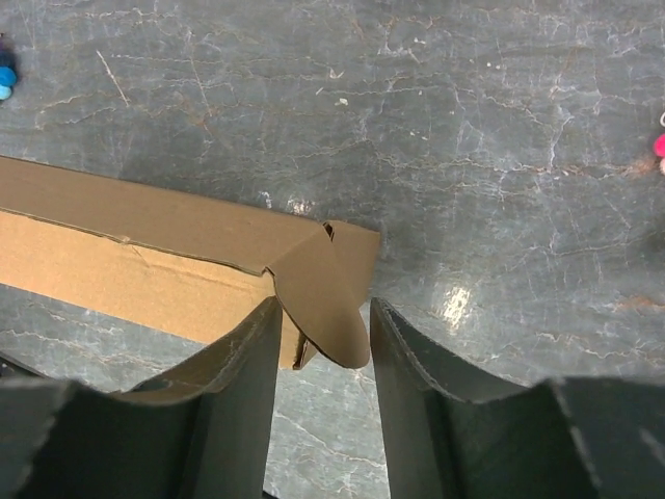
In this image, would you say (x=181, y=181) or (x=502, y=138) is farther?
(x=181, y=181)

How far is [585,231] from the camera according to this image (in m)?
0.30

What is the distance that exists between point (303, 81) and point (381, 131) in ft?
0.27

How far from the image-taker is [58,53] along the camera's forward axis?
0.40 metres

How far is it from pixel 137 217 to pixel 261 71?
0.749 feet

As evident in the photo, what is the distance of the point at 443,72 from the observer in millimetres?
323

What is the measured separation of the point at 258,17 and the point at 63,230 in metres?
0.28

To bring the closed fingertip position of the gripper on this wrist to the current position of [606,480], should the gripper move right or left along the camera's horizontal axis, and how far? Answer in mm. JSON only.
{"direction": "right", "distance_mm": 22}

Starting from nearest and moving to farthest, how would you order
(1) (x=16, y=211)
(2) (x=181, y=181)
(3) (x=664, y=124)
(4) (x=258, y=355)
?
(4) (x=258, y=355) < (1) (x=16, y=211) < (3) (x=664, y=124) < (2) (x=181, y=181)

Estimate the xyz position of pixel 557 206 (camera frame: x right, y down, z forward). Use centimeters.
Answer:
(17.3, -3.4, 30.7)

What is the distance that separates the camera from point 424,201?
330 mm

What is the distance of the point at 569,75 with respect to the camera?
0.992 feet

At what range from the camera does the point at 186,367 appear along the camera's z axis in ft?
0.28

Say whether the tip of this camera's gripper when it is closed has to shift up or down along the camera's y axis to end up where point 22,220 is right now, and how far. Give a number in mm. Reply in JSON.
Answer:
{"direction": "up", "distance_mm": 34}

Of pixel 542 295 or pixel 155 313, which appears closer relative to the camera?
pixel 155 313

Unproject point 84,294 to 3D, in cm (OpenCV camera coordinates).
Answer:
(-11.3, 2.0, 18.5)

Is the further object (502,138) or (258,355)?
(502,138)

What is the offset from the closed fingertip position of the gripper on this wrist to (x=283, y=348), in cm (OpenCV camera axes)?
(-1.7, 1.8, 1.2)

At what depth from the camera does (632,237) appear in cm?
29.7

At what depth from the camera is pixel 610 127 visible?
0.30 m

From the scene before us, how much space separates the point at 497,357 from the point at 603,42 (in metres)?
0.25

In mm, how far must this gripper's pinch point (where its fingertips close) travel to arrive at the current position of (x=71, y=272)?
120

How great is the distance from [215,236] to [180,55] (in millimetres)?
287

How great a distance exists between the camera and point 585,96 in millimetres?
300

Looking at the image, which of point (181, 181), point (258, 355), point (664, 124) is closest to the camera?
point (258, 355)

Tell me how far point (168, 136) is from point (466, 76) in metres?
0.27

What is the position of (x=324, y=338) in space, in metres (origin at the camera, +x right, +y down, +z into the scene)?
(-0.002, 0.033, 0.153)
